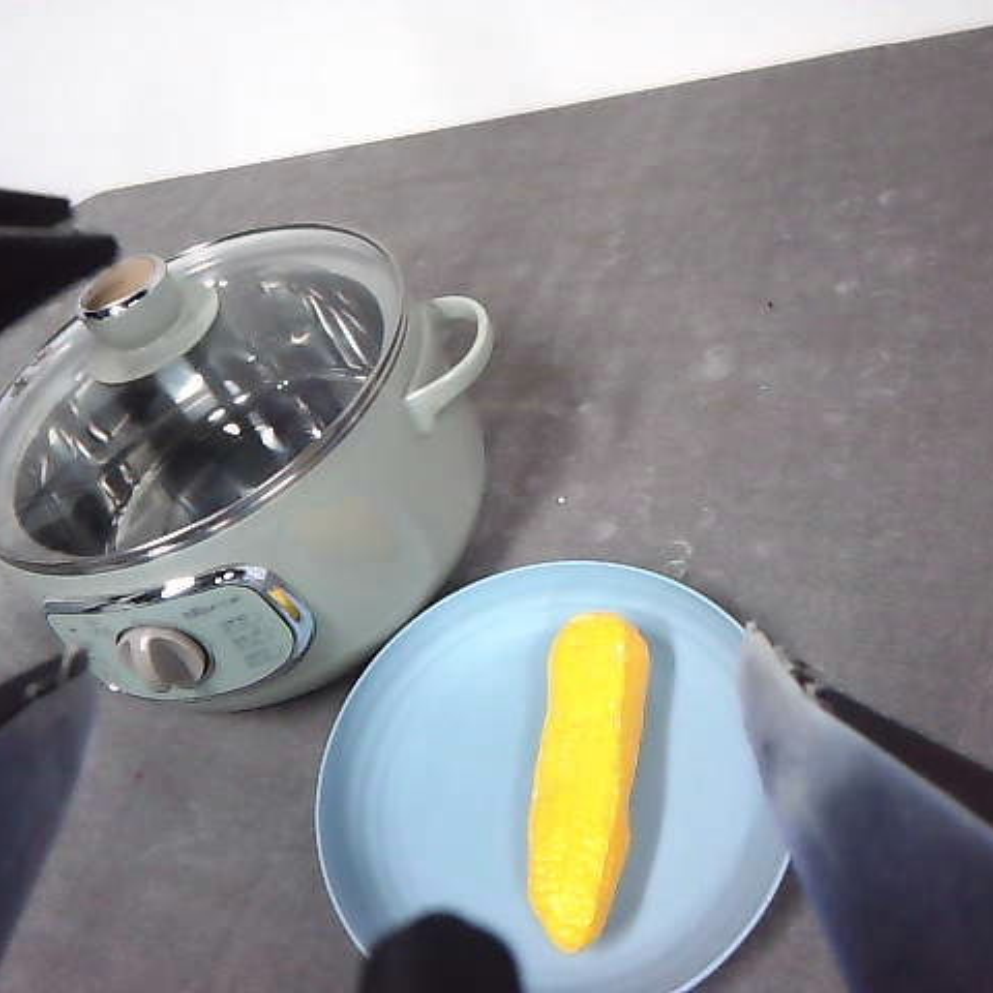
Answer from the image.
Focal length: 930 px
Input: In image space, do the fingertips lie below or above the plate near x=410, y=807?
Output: In the image, the fingertips are above the plate near x=410, y=807.
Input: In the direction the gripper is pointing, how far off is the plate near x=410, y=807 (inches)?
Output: I'd say 8.4 inches.
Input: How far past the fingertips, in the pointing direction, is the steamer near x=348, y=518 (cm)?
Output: 25.4 centimeters forward.
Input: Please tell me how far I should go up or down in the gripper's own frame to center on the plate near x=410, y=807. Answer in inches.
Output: The gripper should go 7.9 inches down.
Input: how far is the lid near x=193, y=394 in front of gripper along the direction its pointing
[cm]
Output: Roughly 39.7 centimeters ahead of the tips.
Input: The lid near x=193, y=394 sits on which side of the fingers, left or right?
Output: Left.
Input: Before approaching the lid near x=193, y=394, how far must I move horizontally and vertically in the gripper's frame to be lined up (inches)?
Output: It's 5.1 inches left and 2.6 inches down.
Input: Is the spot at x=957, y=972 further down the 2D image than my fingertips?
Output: Yes.
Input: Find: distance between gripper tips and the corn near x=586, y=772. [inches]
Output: The corn near x=586, y=772 is 9.5 inches away.
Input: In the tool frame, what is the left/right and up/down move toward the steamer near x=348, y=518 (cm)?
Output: Go 3.3 centimeters left and 8.2 centimeters down.
